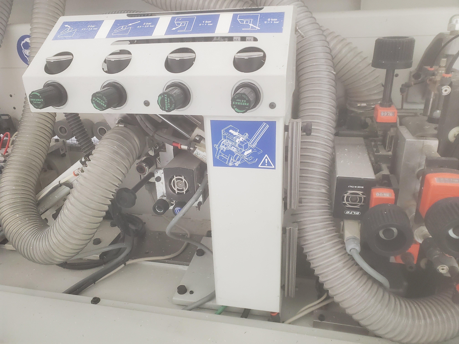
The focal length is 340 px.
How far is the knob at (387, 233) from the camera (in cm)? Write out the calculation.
Edges: (387, 203), (387, 256)
Actual size ≈ 7.1 cm
Size in the image = 256 − 203 = 53 px
Depth = focal length × actual size / size in the image = 340 × 7.1 / 53 = 45.5 cm
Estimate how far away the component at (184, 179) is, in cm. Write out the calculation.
Edges: (185, 151), (185, 202)
Actual size ≈ 10.1 cm
Size in the image = 202 − 151 = 51 px
Depth = focal length × actual size / size in the image = 340 × 10.1 / 51 = 67.3 cm
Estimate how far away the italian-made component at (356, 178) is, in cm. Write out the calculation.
Edges: (355, 137), (352, 219)
Actual size ≈ 14.7 cm
Size in the image = √((355 − 352)² + (219 − 137)²) = 82 px
Depth = focal length × actual size / size in the image = 340 × 14.7 / 82 = 61.0 cm
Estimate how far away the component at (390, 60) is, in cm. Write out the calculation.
Edges: (395, 36), (385, 122)
Actual size ≈ 14.1 cm
Size in the image = √((395 − 385)² + (122 − 36)²) = 87 px
Depth = focal length × actual size / size in the image = 340 × 14.1 / 87 = 55.1 cm
